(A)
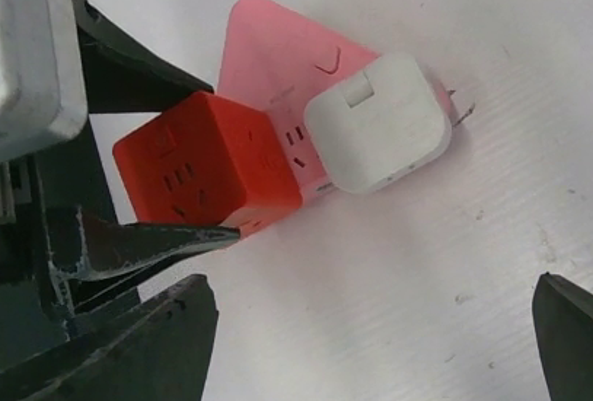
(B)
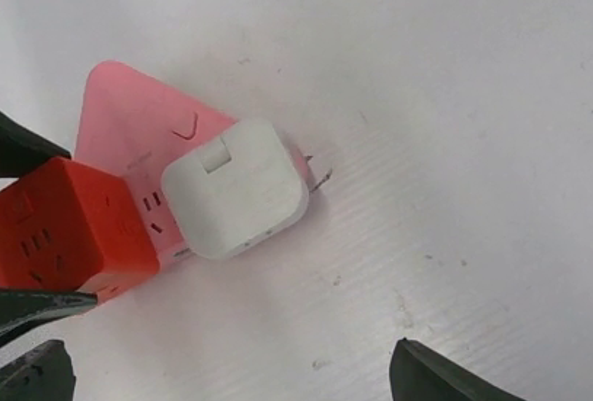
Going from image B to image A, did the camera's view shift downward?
yes
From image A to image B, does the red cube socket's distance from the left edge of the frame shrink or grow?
shrink
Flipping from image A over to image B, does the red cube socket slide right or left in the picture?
left
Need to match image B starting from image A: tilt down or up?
up
